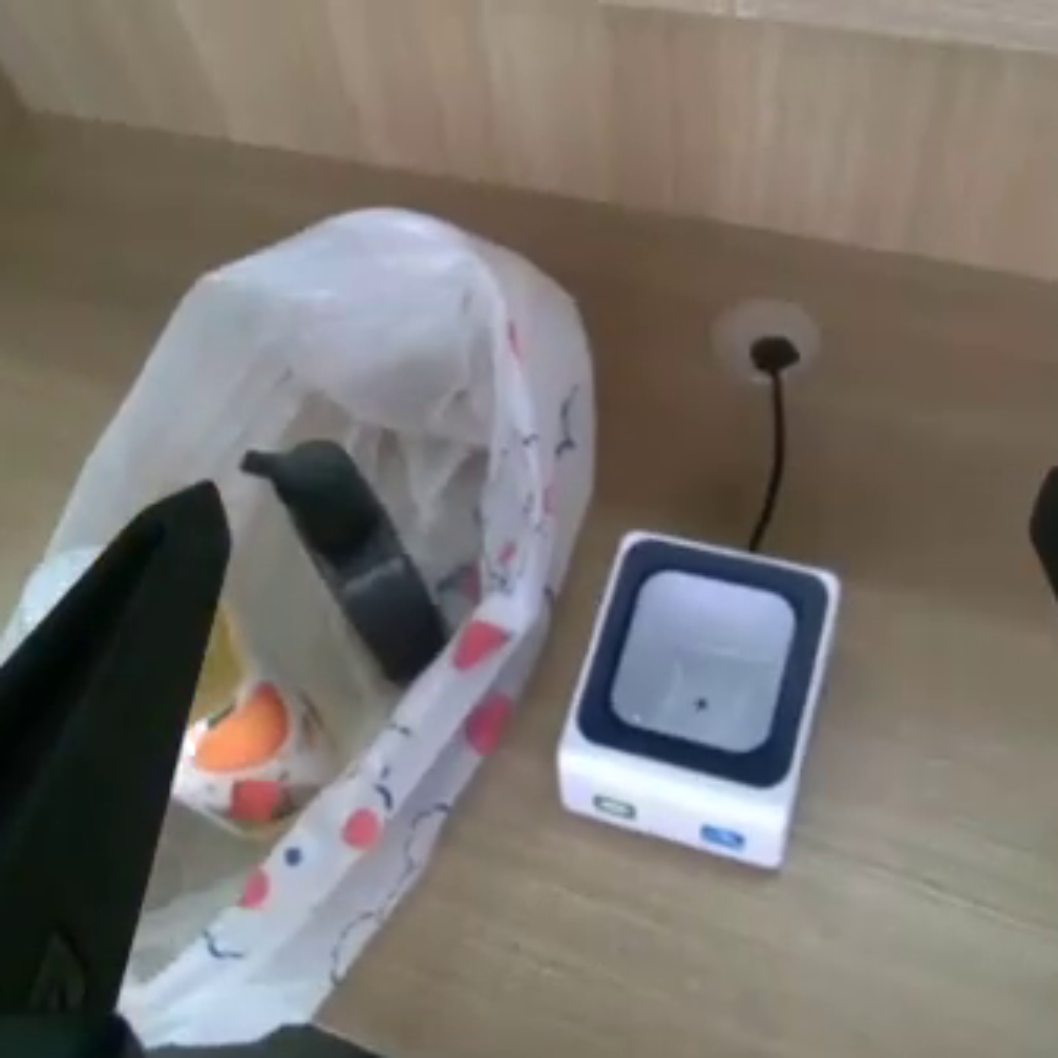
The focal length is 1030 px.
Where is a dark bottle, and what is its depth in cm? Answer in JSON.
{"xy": [319, 486], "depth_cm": 38.7}
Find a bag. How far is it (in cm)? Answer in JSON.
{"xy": [382, 335], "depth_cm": 50.4}
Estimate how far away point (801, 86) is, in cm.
51.5
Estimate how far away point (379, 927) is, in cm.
42.9
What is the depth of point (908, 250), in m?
0.571
